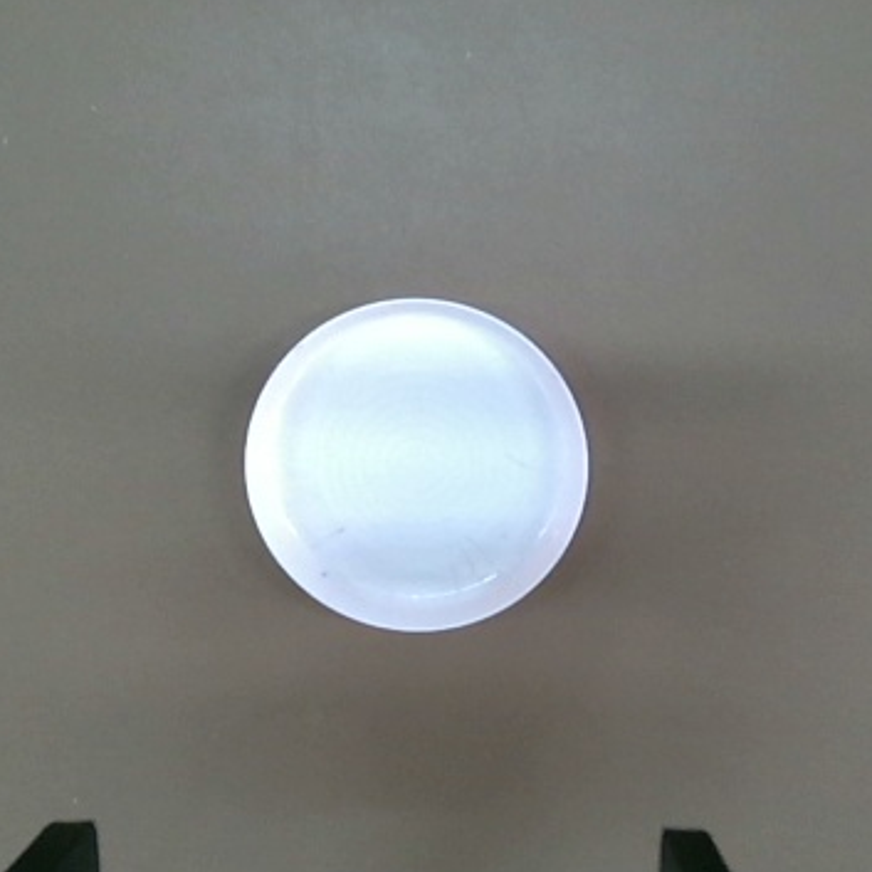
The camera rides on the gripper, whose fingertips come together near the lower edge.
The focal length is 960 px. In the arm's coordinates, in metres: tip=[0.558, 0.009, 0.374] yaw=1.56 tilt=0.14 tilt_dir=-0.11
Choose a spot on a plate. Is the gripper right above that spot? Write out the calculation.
Plate: at (416, 463)
Spot straight below the gripper: (433, 438)
Offset right in the image ≈ -0.010 m
Offset up in the image ≈ -0.014 m
Image right, in the arm's axes = (cos(yaw), sin(yaw)) = (cos(1.56), sin(1.56)) = (0.011, 1.000)
Image up, in the arm's axes = (-sin(yaw), cos(yaw)) = (-1.000, 0.011)
Move = offset right × image right + offset up × image up = -0.010 × (0.011, 1.000) + (-0.014) × (-1.000, 0.011) = (0.014, -0.010) m
Goal = tip + move = (0.558, 0.009) + (0.014, -0.010) = (0.572, -0.001) m
Distance to move = √(0.014² + (-0.010)²) = 0.017 m
Lined up (within 0.02 m)? 0.017 < 0.02, so yes
